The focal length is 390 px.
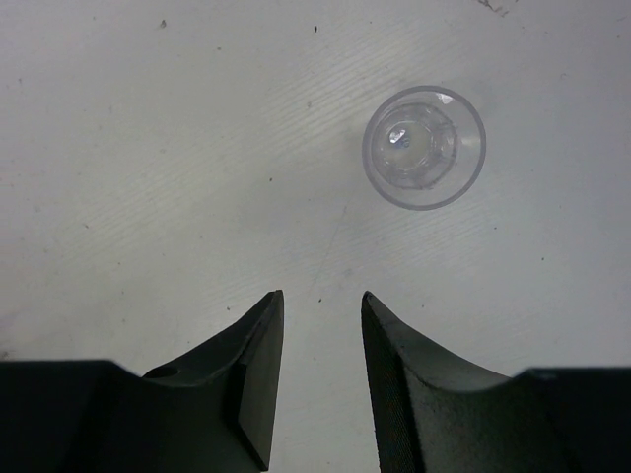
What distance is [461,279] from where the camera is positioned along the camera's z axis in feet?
0.95

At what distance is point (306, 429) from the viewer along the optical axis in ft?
1.11

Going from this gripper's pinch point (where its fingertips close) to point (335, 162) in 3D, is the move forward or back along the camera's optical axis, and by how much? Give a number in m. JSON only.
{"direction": "forward", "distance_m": 0.122}

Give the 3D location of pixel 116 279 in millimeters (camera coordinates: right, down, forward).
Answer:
(-166, 29, 309)

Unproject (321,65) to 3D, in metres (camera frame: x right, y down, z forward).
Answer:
(-0.001, -0.117, 0.254)

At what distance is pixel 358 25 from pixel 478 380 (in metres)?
0.24

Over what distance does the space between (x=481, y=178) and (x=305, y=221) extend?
12.8cm

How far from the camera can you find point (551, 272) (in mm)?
282

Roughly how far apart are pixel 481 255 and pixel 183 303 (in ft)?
0.76

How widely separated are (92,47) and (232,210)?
143 mm

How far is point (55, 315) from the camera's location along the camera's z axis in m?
0.32

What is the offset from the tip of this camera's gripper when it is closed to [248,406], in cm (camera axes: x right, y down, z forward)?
(-1.4, 1.7, -6.8)

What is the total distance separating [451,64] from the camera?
0.25m

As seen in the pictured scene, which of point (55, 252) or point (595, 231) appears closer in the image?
point (595, 231)

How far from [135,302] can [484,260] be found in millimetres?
275

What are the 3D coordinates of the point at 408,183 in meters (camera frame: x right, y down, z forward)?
(0.060, -0.041, 0.271)

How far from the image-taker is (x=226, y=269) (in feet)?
0.98

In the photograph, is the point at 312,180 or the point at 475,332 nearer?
the point at 312,180

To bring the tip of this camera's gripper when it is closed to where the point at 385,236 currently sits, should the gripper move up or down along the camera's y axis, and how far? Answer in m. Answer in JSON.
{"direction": "up", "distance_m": 0.023}

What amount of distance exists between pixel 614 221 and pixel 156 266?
1.113 ft

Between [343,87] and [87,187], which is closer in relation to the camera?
[343,87]

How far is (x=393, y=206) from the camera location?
0.910 feet

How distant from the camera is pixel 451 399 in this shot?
4.4 cm

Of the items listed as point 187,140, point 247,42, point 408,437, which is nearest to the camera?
point 408,437

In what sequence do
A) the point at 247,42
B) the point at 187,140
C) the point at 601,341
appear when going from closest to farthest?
the point at 247,42, the point at 187,140, the point at 601,341

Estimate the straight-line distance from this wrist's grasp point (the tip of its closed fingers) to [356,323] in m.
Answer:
0.17

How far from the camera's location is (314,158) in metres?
0.27
